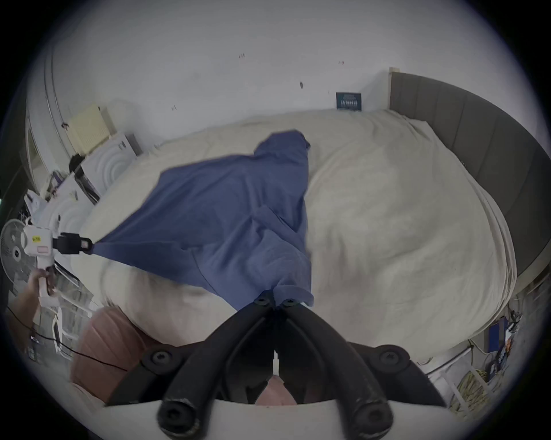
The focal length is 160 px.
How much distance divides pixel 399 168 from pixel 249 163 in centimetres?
42.1

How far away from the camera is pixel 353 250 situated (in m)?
0.247

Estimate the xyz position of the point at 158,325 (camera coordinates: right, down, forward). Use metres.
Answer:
(-0.217, 0.197, 0.210)

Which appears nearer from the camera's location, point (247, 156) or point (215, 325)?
point (215, 325)

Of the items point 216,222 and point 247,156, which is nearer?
point 216,222

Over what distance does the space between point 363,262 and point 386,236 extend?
0.238 ft

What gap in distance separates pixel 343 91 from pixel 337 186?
0.928 m

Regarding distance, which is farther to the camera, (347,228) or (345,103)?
(345,103)

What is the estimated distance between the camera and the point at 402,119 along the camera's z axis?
54.7cm

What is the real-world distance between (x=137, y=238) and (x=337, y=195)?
524 millimetres

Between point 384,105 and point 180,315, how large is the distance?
1.444m

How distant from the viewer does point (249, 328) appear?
0.215ft

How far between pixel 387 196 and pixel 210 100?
4.053 ft

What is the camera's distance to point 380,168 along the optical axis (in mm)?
355

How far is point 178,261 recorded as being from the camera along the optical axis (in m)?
0.276

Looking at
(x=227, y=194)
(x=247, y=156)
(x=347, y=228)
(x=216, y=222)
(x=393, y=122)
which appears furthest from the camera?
(x=393, y=122)

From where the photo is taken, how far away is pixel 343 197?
0.323m

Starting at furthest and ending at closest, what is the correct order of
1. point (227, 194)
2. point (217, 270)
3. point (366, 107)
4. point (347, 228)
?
point (366, 107) > point (227, 194) > point (347, 228) > point (217, 270)

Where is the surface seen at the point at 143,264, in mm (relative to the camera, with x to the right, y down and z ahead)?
(-287, 96, 273)

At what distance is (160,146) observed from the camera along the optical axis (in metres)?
0.996

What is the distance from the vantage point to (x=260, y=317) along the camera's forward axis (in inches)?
2.93

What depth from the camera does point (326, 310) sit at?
0.198m

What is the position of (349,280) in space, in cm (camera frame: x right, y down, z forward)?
(11.1, 9.0, 21.8)
